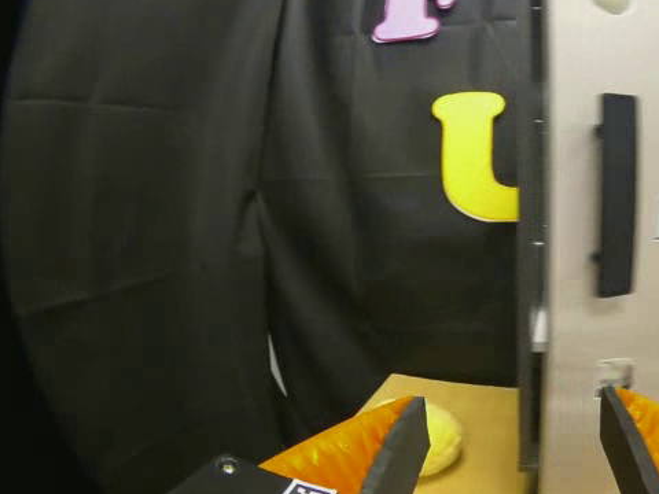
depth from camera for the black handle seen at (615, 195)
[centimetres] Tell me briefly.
Depth: 29.7 centimetres.

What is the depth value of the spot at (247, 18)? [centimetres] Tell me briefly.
Maybe 117.3 centimetres.

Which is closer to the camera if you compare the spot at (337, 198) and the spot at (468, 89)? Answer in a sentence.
The spot at (468, 89) is in front.

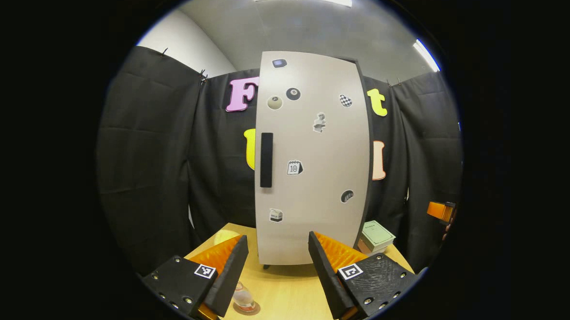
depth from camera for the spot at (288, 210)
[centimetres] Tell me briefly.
Depth: 46.6 centimetres.

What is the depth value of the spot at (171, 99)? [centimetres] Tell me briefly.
Maybe 93.0 centimetres.

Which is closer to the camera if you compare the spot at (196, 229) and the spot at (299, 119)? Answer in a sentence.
The spot at (299, 119) is in front.

